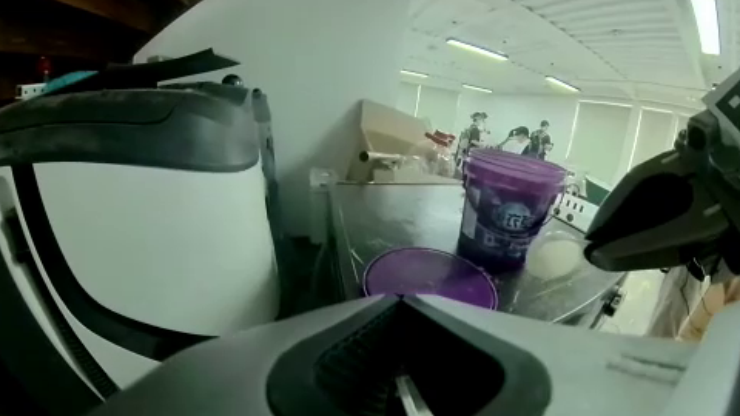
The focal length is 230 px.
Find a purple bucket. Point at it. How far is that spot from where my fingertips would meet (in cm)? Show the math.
Where the fingertips would meet: pixel (410, 286), depth ≈ 11.0 cm
Purple bucket: pixel (511, 191), depth ≈ 30.1 cm
Forward = object depth − fingertip depth = 30.1 − 11.0 = 19.1 cm
Right of the fingertips ≈ 15.2 cm
Down from the fingertips ≈ -3.6 cm
Distance = √(forward² + right² + down²) = √(19.1² + 15.2² + (-3.6)²) = 24.7 cm
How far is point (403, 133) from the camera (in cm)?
150.1
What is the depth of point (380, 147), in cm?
142.3
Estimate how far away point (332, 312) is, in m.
0.086
